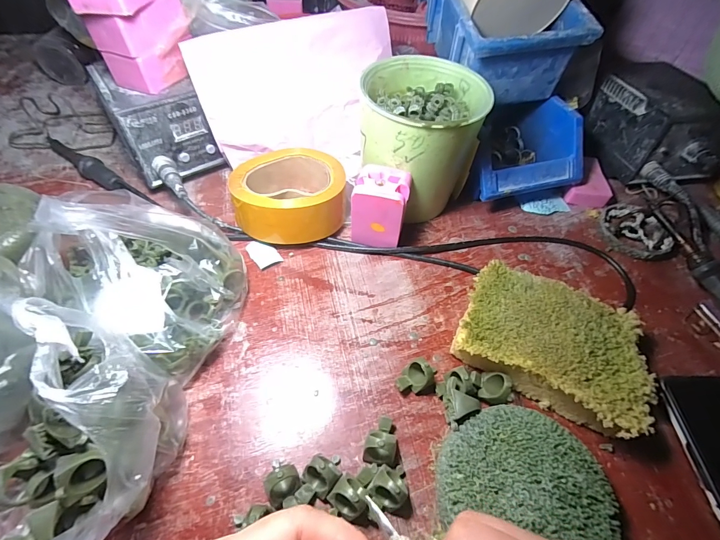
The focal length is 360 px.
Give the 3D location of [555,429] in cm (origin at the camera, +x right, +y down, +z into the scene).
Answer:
(13.2, 10.8, 24.6)

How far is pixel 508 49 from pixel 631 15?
31.3 cm

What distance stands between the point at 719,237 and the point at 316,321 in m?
0.433

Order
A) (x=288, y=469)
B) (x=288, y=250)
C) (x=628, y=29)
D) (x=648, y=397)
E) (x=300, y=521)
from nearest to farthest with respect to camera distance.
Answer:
(x=300, y=521) < (x=288, y=469) < (x=648, y=397) < (x=288, y=250) < (x=628, y=29)

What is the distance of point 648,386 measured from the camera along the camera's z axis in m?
0.255

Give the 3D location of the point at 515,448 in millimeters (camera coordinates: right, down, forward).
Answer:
(100, 115, 235)

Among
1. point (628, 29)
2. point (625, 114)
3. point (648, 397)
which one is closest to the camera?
point (648, 397)

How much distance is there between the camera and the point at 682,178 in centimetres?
43.1

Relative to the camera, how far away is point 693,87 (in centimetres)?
39.3

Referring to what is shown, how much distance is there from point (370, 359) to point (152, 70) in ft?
1.047

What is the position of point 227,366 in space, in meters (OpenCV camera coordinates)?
(-0.103, 0.074, 0.282)

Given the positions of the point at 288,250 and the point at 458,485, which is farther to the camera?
the point at 288,250

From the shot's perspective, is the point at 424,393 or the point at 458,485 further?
the point at 424,393

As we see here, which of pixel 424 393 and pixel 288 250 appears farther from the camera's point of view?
pixel 288 250

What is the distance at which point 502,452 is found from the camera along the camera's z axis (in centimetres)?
23.3

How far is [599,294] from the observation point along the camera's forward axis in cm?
34.1

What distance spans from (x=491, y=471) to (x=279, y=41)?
0.404m

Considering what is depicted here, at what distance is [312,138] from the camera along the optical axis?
1.331 feet

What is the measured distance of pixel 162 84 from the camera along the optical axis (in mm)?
340

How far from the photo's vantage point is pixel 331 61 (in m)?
0.375

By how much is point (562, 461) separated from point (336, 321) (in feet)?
0.605

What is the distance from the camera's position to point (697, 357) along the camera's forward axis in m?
0.306

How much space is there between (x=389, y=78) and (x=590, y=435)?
0.347m
